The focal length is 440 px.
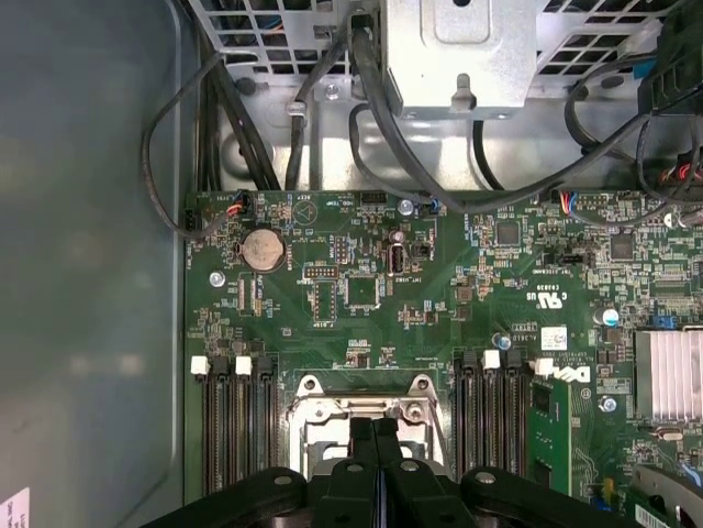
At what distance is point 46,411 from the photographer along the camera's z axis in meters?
0.120

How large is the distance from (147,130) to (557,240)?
0.649 ft

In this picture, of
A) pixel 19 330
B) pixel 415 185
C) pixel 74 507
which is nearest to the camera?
pixel 19 330

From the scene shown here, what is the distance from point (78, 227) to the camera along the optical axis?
13.5 cm

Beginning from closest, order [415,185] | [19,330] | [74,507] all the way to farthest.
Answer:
[19,330] < [74,507] < [415,185]

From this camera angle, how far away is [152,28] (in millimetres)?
188

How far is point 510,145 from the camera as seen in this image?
0.234 metres

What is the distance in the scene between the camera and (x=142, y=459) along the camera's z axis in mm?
177

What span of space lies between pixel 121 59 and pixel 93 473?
14.8 cm

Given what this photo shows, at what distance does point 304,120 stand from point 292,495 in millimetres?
189

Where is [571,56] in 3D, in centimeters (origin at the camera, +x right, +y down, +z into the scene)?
(10.8, -10.3, 20.9)

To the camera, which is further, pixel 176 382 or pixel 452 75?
pixel 176 382

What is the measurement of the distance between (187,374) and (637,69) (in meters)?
0.268

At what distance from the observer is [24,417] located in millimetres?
112

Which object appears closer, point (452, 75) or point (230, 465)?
point (452, 75)

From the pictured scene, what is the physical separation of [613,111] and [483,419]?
0.180 m

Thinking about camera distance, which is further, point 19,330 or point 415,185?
point 415,185

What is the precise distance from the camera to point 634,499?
18.7 centimetres

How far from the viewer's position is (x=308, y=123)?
236mm

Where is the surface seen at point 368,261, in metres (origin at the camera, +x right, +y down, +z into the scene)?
(0.010, -0.004, 0.218)

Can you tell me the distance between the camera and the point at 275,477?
4.25 inches

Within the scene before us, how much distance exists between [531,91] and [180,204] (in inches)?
7.67

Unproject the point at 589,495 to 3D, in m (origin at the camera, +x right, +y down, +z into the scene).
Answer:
(0.120, 0.113, 0.215)
